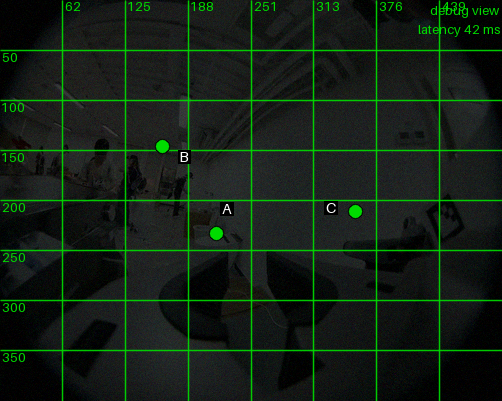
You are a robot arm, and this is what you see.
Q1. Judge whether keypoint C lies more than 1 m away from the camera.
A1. no

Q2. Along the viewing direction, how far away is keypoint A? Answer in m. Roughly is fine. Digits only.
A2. 2.4

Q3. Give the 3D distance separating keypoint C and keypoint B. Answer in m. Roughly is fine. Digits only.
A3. 5.9

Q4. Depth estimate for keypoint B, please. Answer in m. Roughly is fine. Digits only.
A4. 4.0

